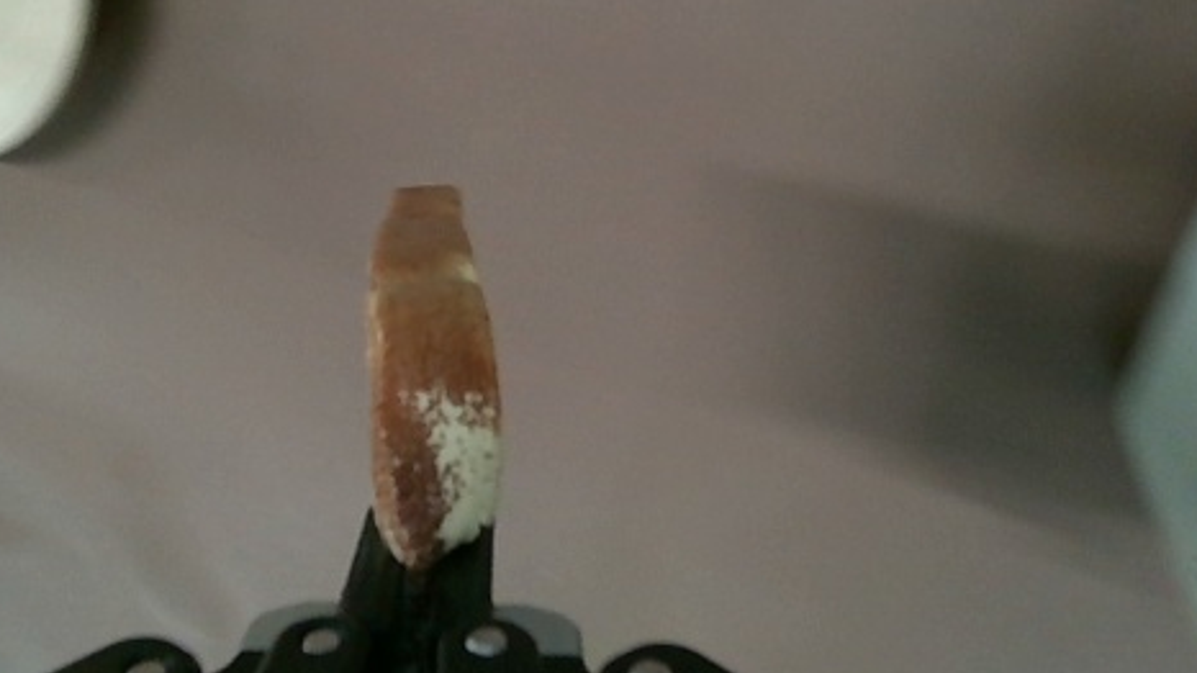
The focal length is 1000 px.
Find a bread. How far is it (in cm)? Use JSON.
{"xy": [432, 368], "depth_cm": 14.9}
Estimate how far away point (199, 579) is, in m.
0.721
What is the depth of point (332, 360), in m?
0.605
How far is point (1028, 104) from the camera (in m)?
0.423
